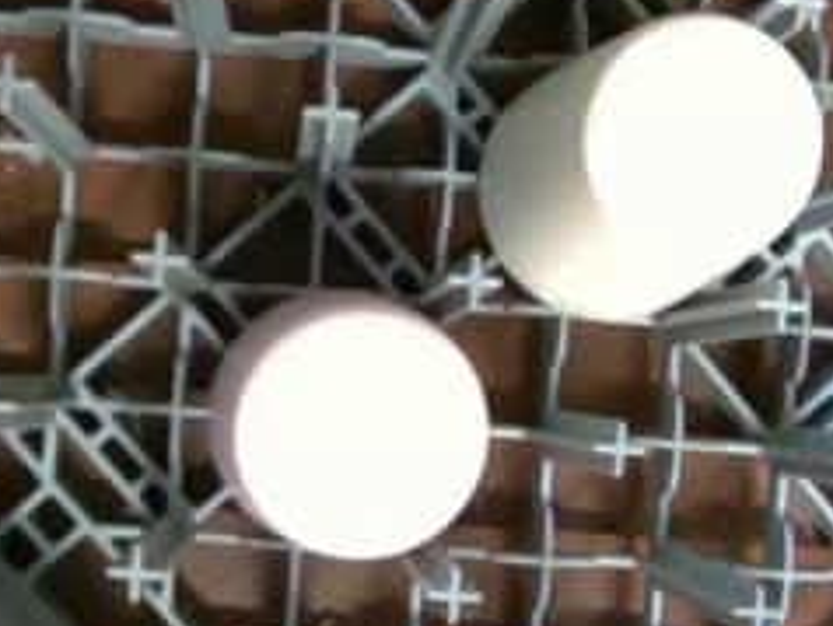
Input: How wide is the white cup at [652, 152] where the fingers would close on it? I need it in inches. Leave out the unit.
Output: 2.4
